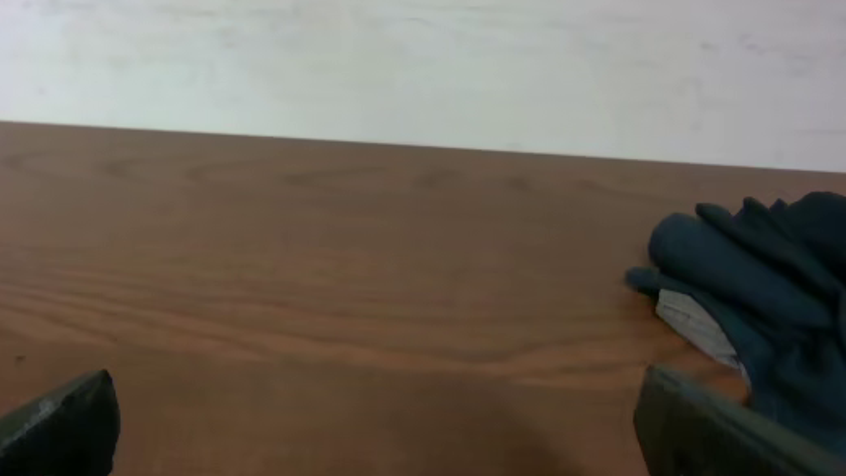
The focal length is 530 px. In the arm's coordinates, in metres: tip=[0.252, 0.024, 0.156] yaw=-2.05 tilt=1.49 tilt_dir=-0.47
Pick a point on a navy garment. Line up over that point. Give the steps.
Navy garment: at (788, 267)
Spot straight below the gripper: below the picture
Offset right in the picture ~ 0.267 m
Offset up in the picture ~ 0.217 m
Picture right, in the arm's axes = (cos(yaw), sin(yaw)) = (cos(-2.05), sin(-2.05)) = (-0.461, -0.887)
Picture up, in the arm's axes = (-sin(yaw), cos(yaw)) = (0.887, -0.461)
Move = offset right * picture right + offset up * picture up = 0.267 * (-0.461, -0.887) + 0.217 * (0.887, -0.461) = (0.069, -0.337) m
Goal = tip + move = (0.252, 0.024) + (0.069, -0.337) = (0.321, -0.313) m
Distance to move = sqrt(0.069**2 + (-0.337)**2) = 0.344 m
Lined up before moving (within 0.02 m)? 0.344 >= 0.02, so no
